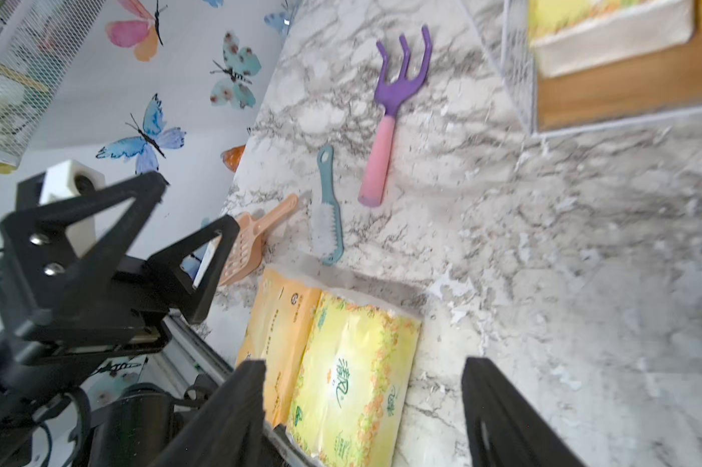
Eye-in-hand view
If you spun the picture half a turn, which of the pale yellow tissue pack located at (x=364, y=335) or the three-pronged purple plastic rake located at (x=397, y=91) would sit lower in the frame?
The three-pronged purple plastic rake
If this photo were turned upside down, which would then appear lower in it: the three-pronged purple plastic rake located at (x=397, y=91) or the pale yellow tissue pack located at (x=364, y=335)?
The three-pronged purple plastic rake
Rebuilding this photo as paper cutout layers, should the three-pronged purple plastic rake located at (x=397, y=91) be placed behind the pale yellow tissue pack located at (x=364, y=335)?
Yes
